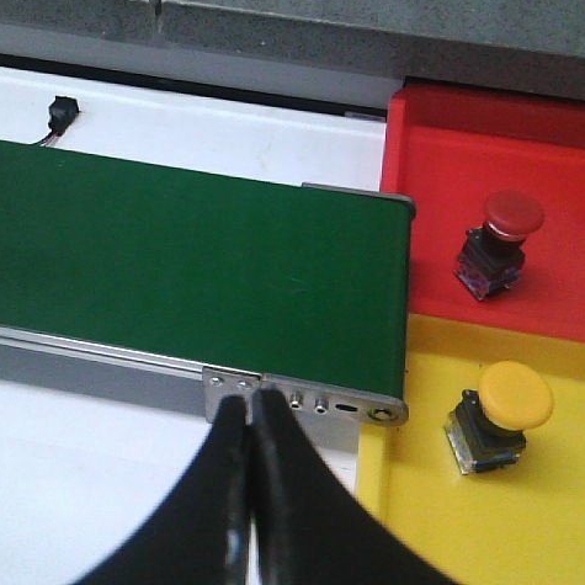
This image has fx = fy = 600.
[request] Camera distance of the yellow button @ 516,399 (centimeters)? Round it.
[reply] 32 cm
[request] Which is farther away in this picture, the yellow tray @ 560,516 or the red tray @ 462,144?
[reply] the red tray
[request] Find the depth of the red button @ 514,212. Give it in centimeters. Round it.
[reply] 40 cm
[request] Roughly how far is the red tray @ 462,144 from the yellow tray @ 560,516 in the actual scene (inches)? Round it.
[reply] 13 in
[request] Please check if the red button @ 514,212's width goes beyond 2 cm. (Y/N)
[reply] Y
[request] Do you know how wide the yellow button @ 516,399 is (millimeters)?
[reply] 37 mm
